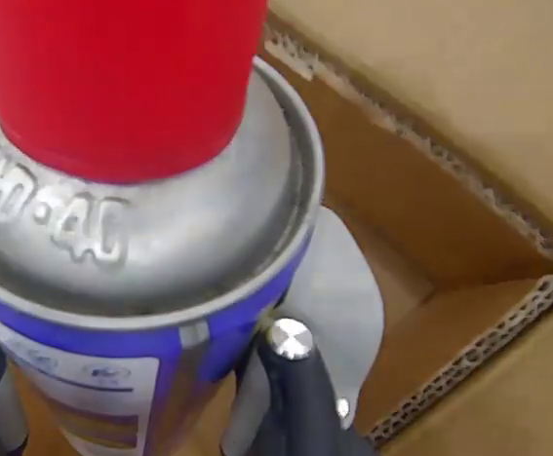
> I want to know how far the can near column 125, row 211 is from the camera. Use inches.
about 2.3 in
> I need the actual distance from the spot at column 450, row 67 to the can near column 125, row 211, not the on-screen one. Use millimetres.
about 122 mm
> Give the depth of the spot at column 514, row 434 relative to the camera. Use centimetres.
about 14.0 cm
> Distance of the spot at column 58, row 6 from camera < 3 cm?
no
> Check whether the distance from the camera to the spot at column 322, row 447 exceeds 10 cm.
no
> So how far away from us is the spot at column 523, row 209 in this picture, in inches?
about 5.9 in
